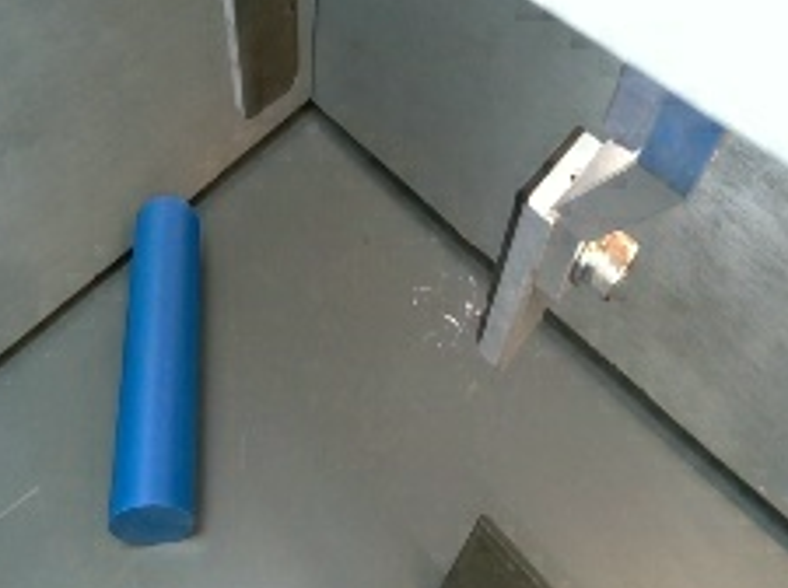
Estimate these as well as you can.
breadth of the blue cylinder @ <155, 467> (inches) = 1.5
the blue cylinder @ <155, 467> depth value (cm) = 25.9
